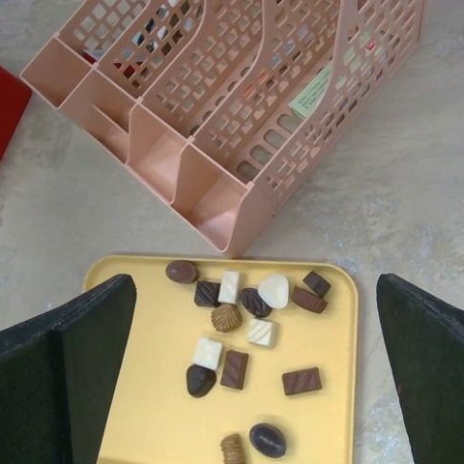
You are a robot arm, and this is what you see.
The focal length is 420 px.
**Question:** What's the depth to the yellow tray at (167, 427) (centimeters)? Round it. Number only.
**Answer:** 43

**Question:** Hey, is the chocolate at (301, 381) within 11 centimeters of your fingertips right now? Write 1 for yes and 0 for no.
**Answer:** 0

**Question:** Lateral offset direction of the yellow tray at (167, 427) relative to the TCP: left or right?
**Answer:** left

